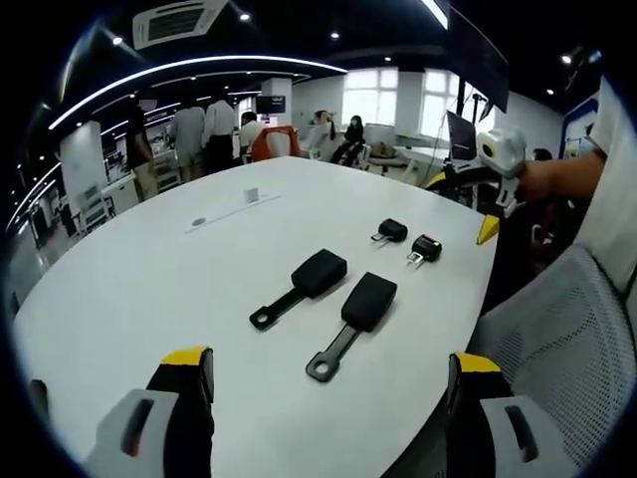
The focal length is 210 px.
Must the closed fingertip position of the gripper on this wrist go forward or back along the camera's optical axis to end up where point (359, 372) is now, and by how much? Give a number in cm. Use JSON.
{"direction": "forward", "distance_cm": 8.2}

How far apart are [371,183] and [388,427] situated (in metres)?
0.718

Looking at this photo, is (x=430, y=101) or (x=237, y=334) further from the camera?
(x=430, y=101)

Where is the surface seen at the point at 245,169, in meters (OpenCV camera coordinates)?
(-0.392, -0.400, 0.899)

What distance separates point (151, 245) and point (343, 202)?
50.8 centimetres

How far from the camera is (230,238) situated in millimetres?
399

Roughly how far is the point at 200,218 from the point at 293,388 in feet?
1.559

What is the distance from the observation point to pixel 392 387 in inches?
7.12

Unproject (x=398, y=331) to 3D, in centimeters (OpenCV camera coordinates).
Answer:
(8.9, 9.7, 24.1)

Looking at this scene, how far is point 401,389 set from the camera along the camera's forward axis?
178mm

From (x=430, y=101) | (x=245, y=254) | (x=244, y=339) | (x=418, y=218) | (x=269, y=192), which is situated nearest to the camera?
(x=244, y=339)

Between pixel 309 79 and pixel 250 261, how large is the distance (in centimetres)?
659.1

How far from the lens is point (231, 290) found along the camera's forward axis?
287 mm

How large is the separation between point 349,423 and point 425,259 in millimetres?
301

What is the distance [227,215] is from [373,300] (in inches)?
16.54

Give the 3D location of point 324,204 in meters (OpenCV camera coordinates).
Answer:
(-0.006, -0.127, 0.541)

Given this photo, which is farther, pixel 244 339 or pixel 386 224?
pixel 386 224

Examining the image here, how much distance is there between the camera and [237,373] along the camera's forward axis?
186mm

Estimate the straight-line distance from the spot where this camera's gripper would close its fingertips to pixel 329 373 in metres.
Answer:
0.102

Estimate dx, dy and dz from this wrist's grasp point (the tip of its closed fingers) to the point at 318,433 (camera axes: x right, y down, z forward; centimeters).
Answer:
(-1.1, 10.8, 2.6)

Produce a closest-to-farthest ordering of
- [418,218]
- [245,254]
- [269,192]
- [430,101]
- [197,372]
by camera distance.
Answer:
[197,372], [245,254], [418,218], [269,192], [430,101]

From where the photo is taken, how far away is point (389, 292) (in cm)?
25.5

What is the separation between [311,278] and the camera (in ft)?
0.935

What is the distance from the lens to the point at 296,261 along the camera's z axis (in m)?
0.346

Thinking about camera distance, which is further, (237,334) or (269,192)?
(269,192)

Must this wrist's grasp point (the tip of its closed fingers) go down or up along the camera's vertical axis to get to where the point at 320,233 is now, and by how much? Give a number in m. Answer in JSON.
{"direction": "up", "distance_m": 0.098}

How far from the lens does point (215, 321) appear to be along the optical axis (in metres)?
0.240
